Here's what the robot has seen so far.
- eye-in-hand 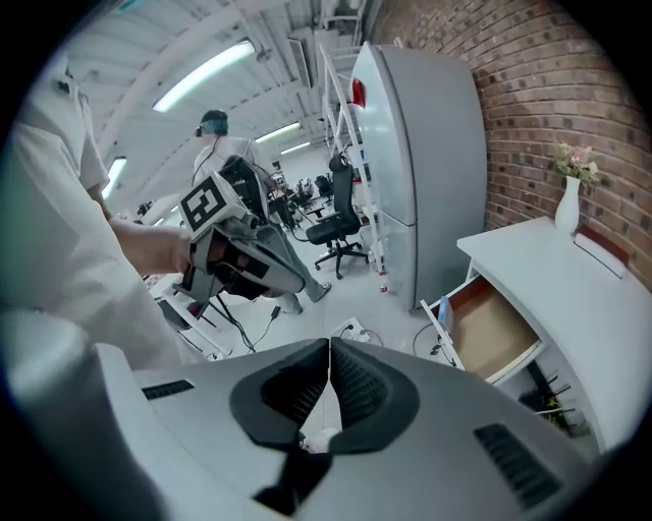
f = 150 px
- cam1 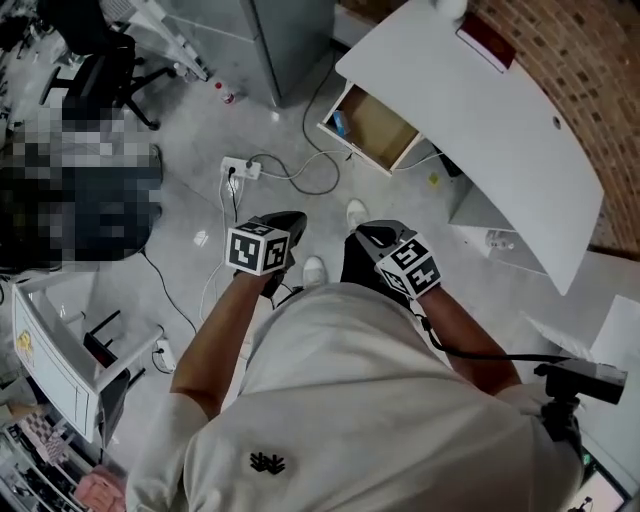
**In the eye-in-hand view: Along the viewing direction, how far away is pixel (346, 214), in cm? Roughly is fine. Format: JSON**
{"estimate_cm": 161}

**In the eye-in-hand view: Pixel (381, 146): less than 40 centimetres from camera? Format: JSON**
{"estimate": false}

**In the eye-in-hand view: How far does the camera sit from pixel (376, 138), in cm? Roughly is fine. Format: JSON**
{"estimate_cm": 72}

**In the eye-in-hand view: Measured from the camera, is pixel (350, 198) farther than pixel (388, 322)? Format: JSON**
{"estimate": true}

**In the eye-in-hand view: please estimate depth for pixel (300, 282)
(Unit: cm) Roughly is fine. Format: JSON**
{"estimate_cm": 20}

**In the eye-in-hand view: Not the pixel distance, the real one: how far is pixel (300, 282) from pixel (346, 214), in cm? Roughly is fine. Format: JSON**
{"estimate_cm": 153}

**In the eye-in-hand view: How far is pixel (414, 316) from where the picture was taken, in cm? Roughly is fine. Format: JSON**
{"estimate_cm": 104}

